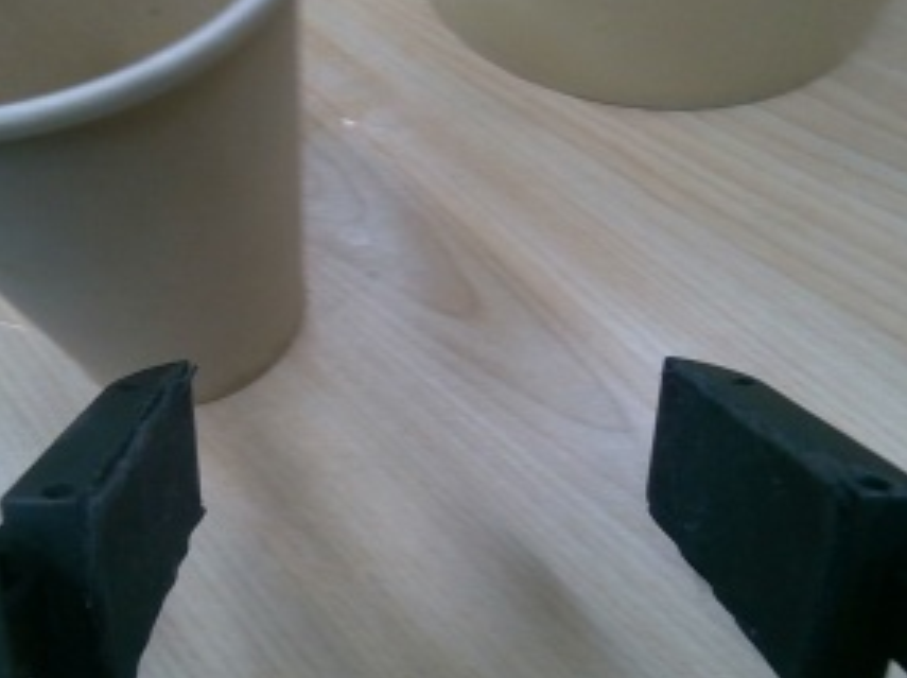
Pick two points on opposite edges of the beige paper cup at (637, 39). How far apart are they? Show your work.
Physical size ≈ 10.1 cm
Endpoints: (466, 39), (860, 39)
Size in the image = 860 - 466 = 394 px
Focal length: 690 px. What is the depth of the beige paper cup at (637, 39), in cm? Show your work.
Depth = focal length · physical size / size in the image = 690 · 10.1 / 394 = 17.7 cm
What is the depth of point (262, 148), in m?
0.094
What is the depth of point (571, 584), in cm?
12.2
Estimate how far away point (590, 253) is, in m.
0.158
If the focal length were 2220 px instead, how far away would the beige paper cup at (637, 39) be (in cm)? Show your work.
Depth = focal length · physical size / size in the image = 2220 · 10.1 / 394 = 56.9 cm
